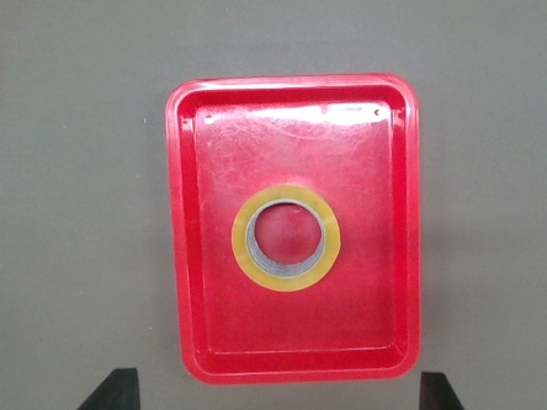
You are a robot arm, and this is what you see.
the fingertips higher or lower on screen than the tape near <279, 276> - lower
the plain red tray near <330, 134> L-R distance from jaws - right by 3 cm
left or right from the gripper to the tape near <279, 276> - left
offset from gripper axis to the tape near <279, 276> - left by 2 cm, down by 5 cm
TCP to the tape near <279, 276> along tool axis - 33 cm
